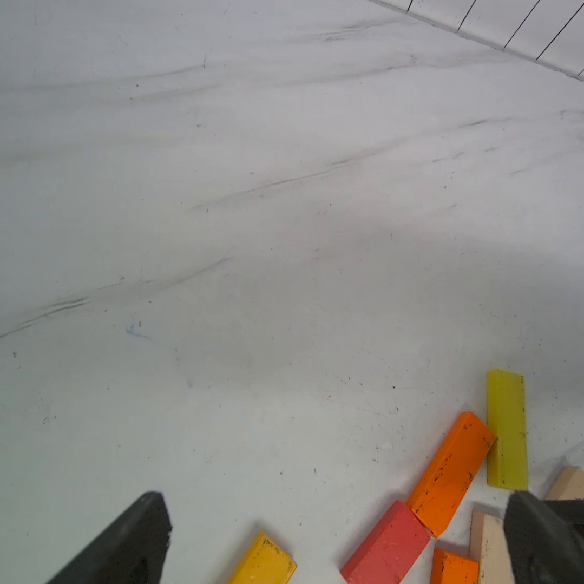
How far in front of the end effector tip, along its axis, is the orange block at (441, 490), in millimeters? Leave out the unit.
119
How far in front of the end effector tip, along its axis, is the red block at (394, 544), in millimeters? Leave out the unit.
89
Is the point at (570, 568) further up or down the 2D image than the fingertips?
down
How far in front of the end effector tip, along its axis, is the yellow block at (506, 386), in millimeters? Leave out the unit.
186
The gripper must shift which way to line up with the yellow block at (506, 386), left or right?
right
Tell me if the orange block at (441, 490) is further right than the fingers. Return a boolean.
true
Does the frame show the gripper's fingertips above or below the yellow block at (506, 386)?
below
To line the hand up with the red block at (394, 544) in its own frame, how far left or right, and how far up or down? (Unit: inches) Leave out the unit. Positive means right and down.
(1.8, 6.3)
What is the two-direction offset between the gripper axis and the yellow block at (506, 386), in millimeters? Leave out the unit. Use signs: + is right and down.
(153, 114)
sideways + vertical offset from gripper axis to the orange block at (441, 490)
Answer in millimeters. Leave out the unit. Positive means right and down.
(84, 150)
